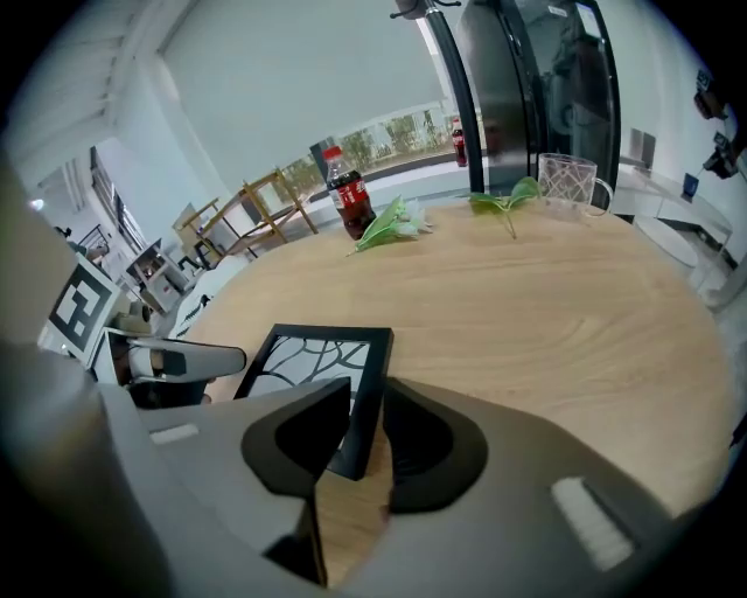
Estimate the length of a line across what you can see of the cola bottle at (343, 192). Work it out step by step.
Physical size ≈ 5.4 cm
Endpoints: (331, 198), (364, 184)
Size in the image = sqrt((364 - 331)^2 + (198 - 184)^2) = 36 px
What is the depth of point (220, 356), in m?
0.12
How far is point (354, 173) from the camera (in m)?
0.24
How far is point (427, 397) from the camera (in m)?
0.07
